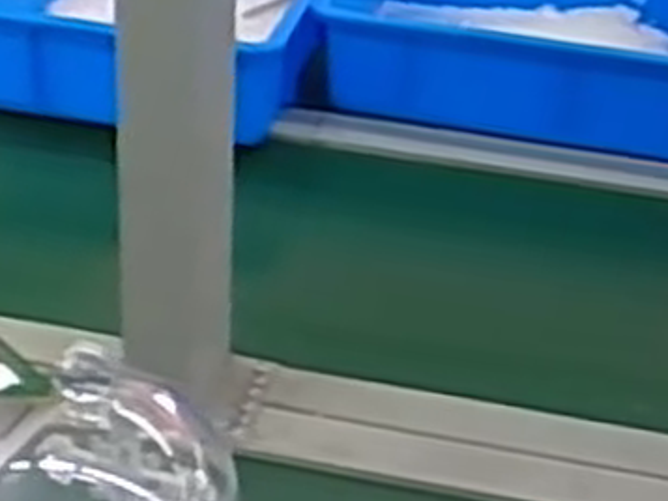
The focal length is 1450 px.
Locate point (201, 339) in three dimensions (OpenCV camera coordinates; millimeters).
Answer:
(-79, 53, 857)

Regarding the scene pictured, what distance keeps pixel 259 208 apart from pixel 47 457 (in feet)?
1.972

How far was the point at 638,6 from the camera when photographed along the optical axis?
4.414ft

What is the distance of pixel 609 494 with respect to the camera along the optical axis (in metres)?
0.839

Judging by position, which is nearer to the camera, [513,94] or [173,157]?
[173,157]

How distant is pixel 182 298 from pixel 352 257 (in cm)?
49.3

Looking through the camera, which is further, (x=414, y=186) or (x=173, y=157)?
(x=414, y=186)

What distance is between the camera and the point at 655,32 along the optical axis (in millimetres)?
1343

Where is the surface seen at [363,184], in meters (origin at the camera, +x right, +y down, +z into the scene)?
(0.025, -0.056, 1.237)

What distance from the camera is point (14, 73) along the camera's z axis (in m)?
1.162

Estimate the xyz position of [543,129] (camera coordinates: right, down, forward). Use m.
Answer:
(0.169, -0.097, 1.177)

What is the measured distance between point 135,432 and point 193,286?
172mm

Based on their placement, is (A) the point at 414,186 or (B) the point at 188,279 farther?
(A) the point at 414,186

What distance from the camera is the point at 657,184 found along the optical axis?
47.03 inches

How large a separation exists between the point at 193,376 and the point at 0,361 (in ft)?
0.834

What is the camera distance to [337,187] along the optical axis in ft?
4.055

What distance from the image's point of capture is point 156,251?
2.529 feet

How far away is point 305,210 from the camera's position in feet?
4.093

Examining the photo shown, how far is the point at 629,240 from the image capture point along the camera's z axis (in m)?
1.246

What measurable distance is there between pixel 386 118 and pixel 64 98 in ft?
0.844

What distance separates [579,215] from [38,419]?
2.431ft
